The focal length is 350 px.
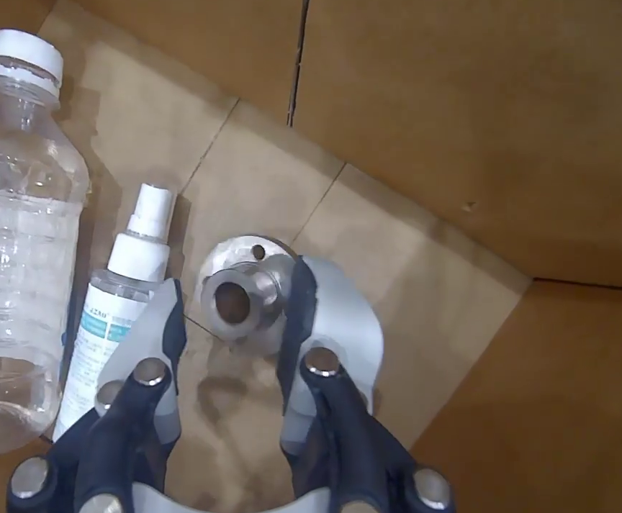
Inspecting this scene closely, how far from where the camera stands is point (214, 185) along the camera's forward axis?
0.171 meters

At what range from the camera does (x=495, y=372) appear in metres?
0.170

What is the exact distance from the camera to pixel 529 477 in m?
0.122

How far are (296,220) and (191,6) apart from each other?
0.314ft

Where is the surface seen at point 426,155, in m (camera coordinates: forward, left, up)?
(0.134, -0.040, 0.036)

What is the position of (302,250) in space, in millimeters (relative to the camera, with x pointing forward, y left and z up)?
(175, 6, 3)

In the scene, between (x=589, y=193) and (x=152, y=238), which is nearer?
(x=589, y=193)

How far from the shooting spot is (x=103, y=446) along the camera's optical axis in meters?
0.059

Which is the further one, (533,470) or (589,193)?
(533,470)

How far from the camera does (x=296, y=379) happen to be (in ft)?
0.275

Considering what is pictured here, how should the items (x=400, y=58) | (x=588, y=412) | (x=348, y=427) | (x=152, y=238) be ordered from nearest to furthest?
(x=348, y=427), (x=400, y=58), (x=588, y=412), (x=152, y=238)

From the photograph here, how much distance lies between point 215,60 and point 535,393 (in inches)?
7.47

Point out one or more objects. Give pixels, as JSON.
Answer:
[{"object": "metal flange", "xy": [241, 296]}]

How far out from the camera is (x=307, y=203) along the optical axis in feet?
0.576

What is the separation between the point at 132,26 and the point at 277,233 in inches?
4.77

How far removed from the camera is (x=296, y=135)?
17.5 cm

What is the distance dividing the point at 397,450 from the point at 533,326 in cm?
12.5

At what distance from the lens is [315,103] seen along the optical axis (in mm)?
141
